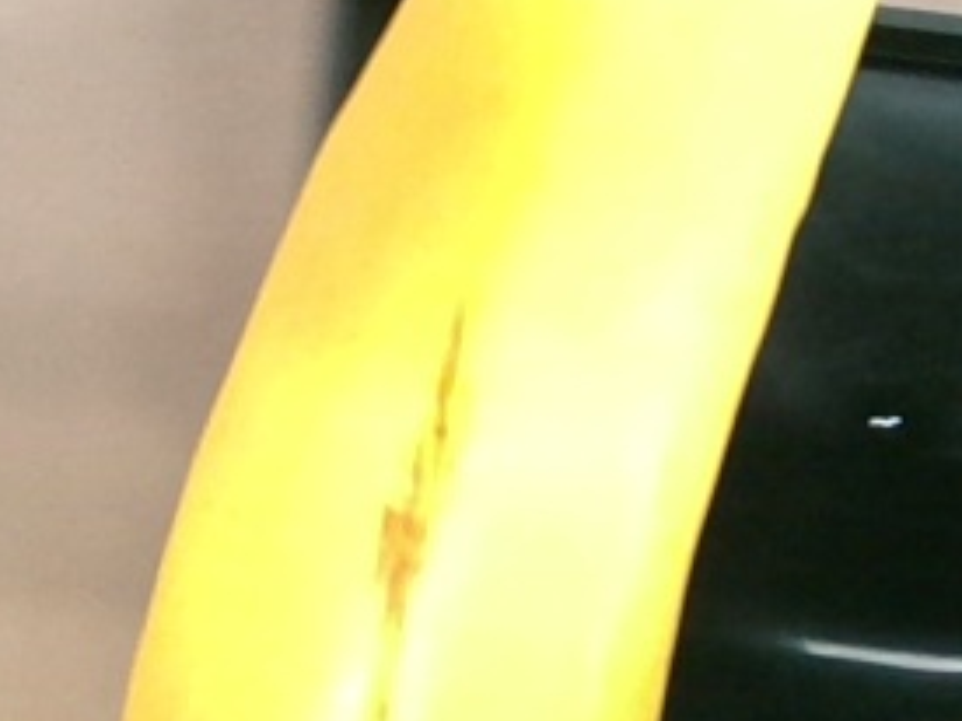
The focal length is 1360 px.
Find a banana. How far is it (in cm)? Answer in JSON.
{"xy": [393, 698], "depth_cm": 9.8}
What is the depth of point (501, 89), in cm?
10.6
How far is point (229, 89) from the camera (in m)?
0.392
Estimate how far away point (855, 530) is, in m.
0.403
